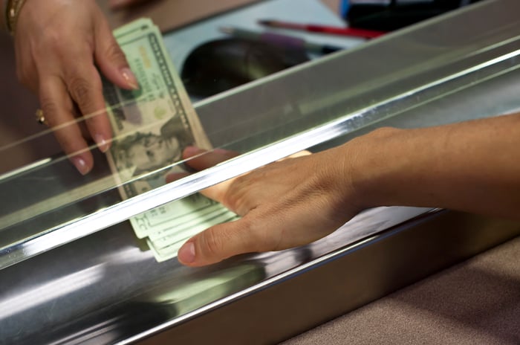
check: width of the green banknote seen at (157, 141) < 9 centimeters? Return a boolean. true
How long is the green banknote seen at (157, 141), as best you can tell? approximately 14.9 centimeters
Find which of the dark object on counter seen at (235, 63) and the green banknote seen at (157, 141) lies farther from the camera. the dark object on counter
